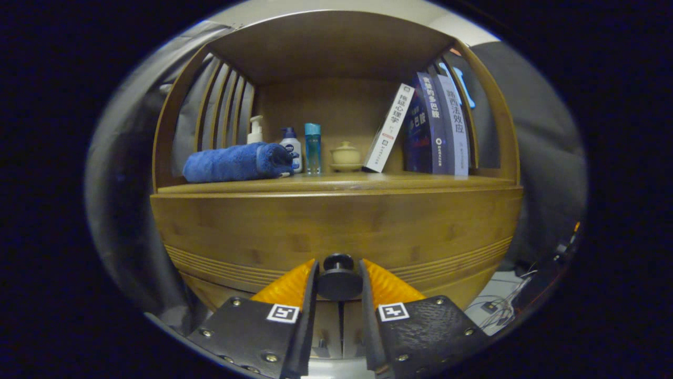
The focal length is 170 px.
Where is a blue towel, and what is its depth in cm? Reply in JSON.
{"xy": [255, 161], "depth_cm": 20.6}
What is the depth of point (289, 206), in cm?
13.2
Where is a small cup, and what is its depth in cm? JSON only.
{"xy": [344, 154], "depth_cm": 38.4}
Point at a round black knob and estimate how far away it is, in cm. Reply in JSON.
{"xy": [339, 280], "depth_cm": 11.1}
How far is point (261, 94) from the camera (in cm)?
43.6
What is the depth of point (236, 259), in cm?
13.9
